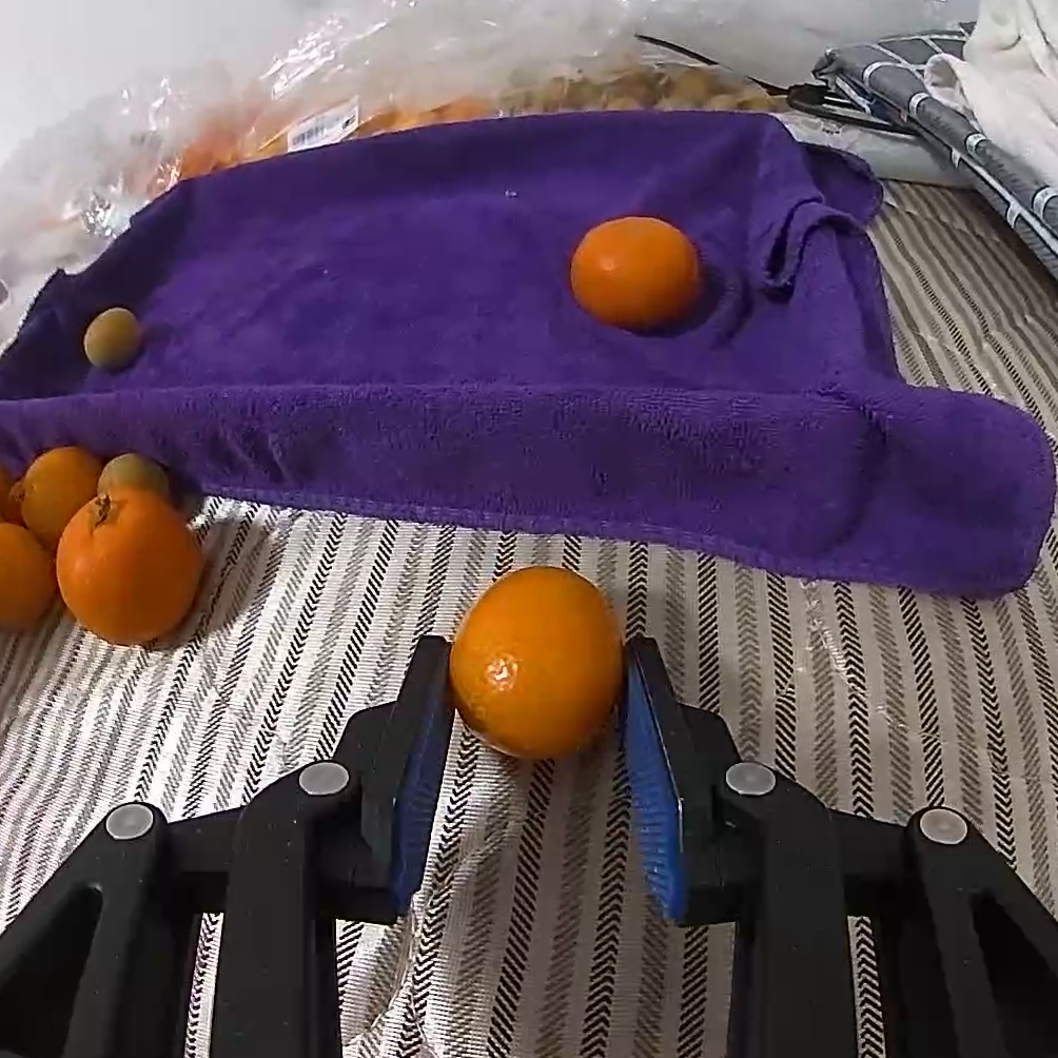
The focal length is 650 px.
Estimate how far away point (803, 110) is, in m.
0.28
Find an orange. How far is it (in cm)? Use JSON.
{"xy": [537, 650], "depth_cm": 10.2}
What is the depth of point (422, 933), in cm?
9.8
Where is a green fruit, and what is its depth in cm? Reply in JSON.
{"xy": [111, 336], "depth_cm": 22.9}
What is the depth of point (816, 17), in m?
0.26
